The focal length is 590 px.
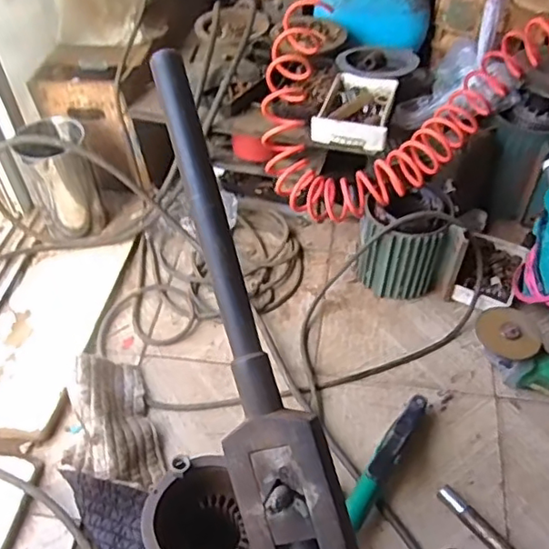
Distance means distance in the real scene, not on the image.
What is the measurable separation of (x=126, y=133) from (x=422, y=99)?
1.908 feet

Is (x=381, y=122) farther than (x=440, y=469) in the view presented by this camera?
Yes

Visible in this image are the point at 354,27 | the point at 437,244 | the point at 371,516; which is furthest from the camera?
the point at 354,27

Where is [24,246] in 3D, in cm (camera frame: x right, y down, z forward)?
(-49.7, -5.2, 118.4)

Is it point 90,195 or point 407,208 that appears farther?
point 90,195

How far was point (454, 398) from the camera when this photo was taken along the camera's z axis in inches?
37.87

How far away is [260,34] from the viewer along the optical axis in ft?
4.17

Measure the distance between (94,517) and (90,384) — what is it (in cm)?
20.2

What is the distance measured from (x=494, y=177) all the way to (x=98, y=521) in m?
0.99

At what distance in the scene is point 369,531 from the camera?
796mm

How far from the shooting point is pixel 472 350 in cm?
102.9

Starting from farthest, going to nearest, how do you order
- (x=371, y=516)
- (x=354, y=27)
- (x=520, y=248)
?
(x=354, y=27) > (x=520, y=248) > (x=371, y=516)

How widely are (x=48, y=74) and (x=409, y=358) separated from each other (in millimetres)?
896

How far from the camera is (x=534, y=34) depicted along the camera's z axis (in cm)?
110.6

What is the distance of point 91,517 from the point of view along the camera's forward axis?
2.610 ft

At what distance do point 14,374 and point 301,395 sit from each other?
490 millimetres

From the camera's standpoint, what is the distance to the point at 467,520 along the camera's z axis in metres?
0.80

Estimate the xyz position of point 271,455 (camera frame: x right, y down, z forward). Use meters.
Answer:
(-0.002, 0.092, 0.290)

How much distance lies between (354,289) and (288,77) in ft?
1.37

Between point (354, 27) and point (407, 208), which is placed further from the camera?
point (354, 27)

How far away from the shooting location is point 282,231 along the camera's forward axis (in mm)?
1229

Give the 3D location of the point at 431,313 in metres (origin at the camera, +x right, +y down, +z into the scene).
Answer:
(0.293, 0.074, 1.093)

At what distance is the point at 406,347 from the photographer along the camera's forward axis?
1.04 metres
